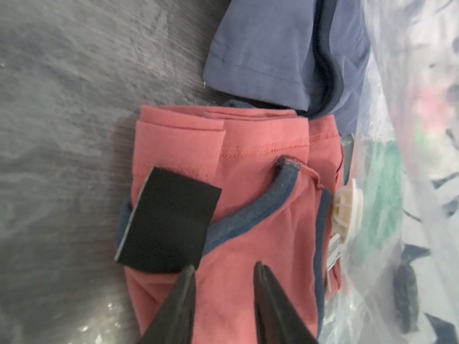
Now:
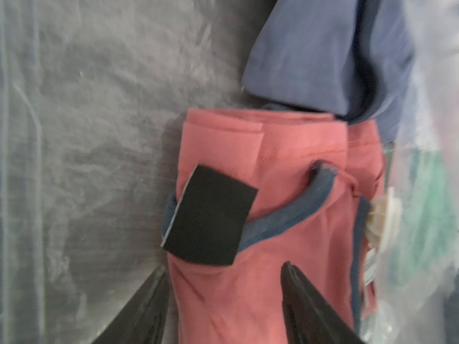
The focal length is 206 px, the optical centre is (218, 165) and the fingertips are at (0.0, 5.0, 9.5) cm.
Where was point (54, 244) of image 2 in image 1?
out of view
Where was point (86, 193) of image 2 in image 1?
[16, 207]
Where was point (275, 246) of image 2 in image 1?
[242, 245]
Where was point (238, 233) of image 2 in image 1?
[202, 235]
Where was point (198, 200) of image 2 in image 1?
[156, 204]
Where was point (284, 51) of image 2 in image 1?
[245, 45]
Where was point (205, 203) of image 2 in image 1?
[163, 209]
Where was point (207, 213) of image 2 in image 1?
[165, 219]
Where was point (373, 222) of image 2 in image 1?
[339, 213]
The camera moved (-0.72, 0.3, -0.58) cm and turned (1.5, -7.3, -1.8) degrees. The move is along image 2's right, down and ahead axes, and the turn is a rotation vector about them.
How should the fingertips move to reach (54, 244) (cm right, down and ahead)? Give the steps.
Same point in image 1: out of view, so can't triangulate
Depth ~ 8.6 cm
Right of the camera ~ -6.9 cm
Down from the camera ~ 3.1 cm
Offset = (right, down, depth) - fingertips = (-6.9, 3.1, 8.6) - (0.0, 5.0, 9.5) = (-6.9, -1.9, -0.9) cm
Between the fingers? no
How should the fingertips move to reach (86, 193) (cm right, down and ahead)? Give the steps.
Same point in image 1: (16, 207)
Lens distortion: small
Corrected for the turn = (16, 207) rotated by (-1.5, 7.3, 1.8) degrees = (60, 203)
Disparity in x = 60 - 86 = -26 px
Pixels from centre = 60 - 218 = -158 px
Depth = (focal length * move right - pixels from centre * move ahead) / disparity = (206 * (-0.72) - (-158) * (-0.58)) / (-26) = (-148.32 - 91.64) / (-26) = -239.96 / (-26) = 9.2 cm
Right of the camera = (x - centre x) * depth / focal length = (86 - 218) * 9.2 / 206 = -5.9 cm
Down from the camera = (y - centre y) * depth / focal length = (193 - 165) * 9.2 / 206 = 1.3 cm
Offset = (right, down, depth) - fingertips = (-5.9, 1.3, 9.2) - (0.0, 5.0, 9.5) = (-5.9, -3.7, -0.3) cm
Between the fingers? no
